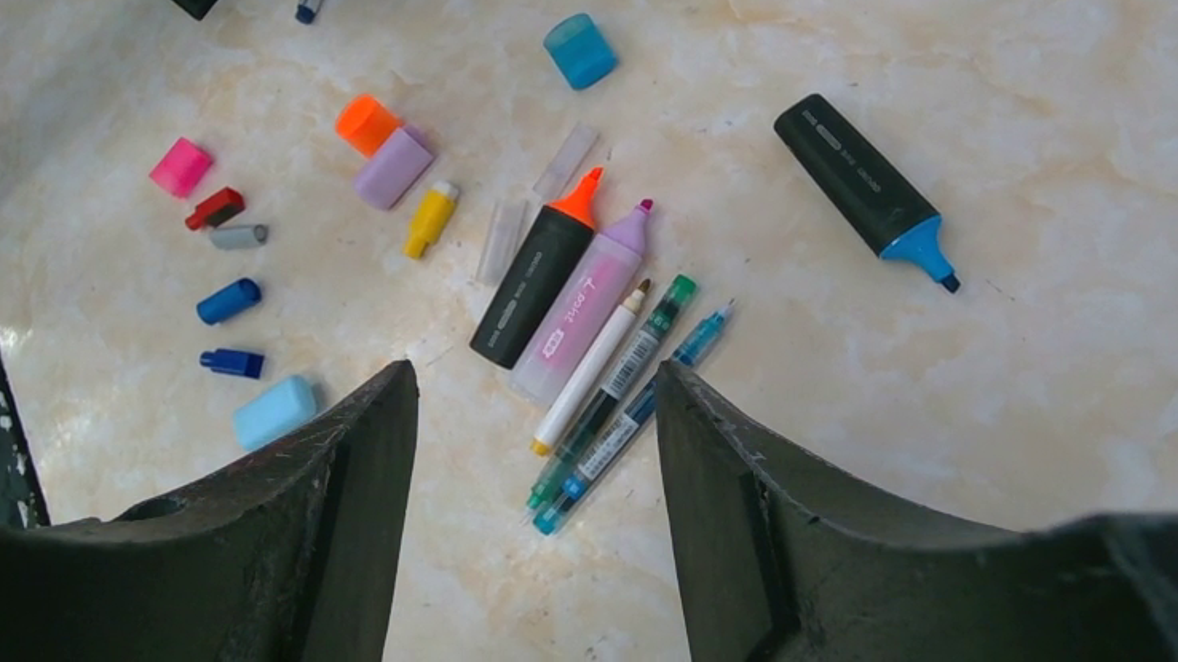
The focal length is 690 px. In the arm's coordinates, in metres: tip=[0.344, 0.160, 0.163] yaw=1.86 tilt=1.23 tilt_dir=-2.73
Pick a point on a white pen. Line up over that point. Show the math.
White pen: at (618, 326)
Spot straight below the gripper: (653, 450)
Offset right in the image ≈ -0.012 m
Offset up in the image ≈ 0.052 m
Image right, in the arm's axes = (cos(yaw), sin(yaw)) = (cos(1.86), sin(1.86)) = (-0.285, 0.958)
Image up, in the arm's axes = (-sin(yaw), cos(yaw)) = (-0.958, -0.285)
Move = offset right × image right + offset up × image up = -0.012 × (-0.285, 0.958) + 0.052 × (-0.958, -0.285) = (-0.046, -0.026) m
Goal = tip + move = (0.344, 0.160) + (-0.046, -0.026) = (0.298, 0.134) m
Length of the move = √((-0.046)² + (-0.026)²) = 0.053 m
Lined up to begin with (within 0.02 m)? 0.053 ≥ 0.02, so no
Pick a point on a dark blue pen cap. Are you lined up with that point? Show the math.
Dark blue pen cap: at (577, 47)
Spot straight below the gripper: (653, 450)
Offset right in the image ≈ -0.026 m
Offset up in the image ≈ 0.190 m
Image right, in the arm's axes = (cos(yaw), sin(yaw)) = (cos(1.86), sin(1.86)) = (-0.285, 0.958)
Image up, in the arm's axes = (-sin(yaw), cos(yaw)) = (-0.958, -0.285)
Move = offset right × image right + offset up × image up = -0.026 × (-0.285, 0.958) + 0.190 × (-0.958, -0.285) = (-0.175, -0.079) m
Goal = tip + move = (0.344, 0.160) + (-0.175, -0.079) = (0.169, 0.081) m
Length of the move = √((-0.175)² + (-0.079)²) = 0.192 m
Lined up (within 0.02 m)? 0.192 ≥ 0.02, so no
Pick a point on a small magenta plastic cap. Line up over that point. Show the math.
Small magenta plastic cap: at (176, 174)
Spot straight below the gripper: (653, 450)
Offset right in the image ≈ -0.273 m
Offset up in the image ≈ 0.165 m
Image right, in the arm's axes = (cos(yaw), sin(yaw)) = (cos(1.86), sin(1.86)) = (-0.285, 0.958)
Image up, in the arm's axes = (-sin(yaw), cos(yaw)) = (-0.958, -0.285)
Move = offset right × image right + offset up × image up = -0.273 × (-0.285, 0.958) + 0.165 × (-0.958, -0.285) = (-0.080, -0.309) m
Goal = tip + move = (0.344, 0.160) + (-0.080, -0.309) = (0.264, -0.149) m
Length of the move = √((-0.080)² + (-0.309)²) = 0.319 m
Lined up to begin with (within 0.02 m)? 0.319 ≥ 0.02, so no
